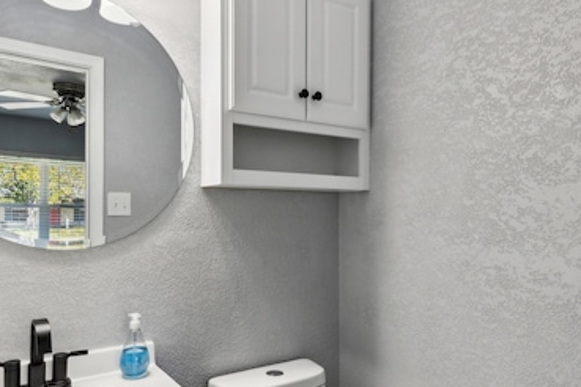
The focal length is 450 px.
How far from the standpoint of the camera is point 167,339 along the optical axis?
1.36 metres

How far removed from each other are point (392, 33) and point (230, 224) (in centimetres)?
84

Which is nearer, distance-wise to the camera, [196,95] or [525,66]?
[525,66]

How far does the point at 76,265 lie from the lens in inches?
48.1

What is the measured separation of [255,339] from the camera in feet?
5.02

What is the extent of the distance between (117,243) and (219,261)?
1.10 ft

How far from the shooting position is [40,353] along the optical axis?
1.07m

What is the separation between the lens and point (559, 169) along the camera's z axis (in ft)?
3.67

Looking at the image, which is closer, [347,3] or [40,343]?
[40,343]

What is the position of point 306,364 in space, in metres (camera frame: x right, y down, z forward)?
(0.05, 0.59, 1.54)

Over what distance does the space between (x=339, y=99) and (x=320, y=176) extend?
0.27 metres

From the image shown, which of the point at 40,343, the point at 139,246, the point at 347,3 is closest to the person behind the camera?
the point at 40,343

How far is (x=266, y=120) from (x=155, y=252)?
0.53m

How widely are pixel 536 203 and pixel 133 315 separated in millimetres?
1106

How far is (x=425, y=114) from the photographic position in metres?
1.43

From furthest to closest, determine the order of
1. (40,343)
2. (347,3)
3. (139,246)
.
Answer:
1. (347,3)
2. (139,246)
3. (40,343)

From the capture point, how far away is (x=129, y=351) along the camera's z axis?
1.22 meters

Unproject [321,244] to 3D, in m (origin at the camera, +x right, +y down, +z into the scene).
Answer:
(0.11, 0.19, 1.71)

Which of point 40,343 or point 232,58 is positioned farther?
point 232,58

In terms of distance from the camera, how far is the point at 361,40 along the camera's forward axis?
158 cm

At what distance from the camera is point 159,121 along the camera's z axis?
4.45ft

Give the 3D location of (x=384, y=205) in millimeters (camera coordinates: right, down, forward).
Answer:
(317, 42, 1558)

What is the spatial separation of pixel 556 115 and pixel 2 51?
1400 mm
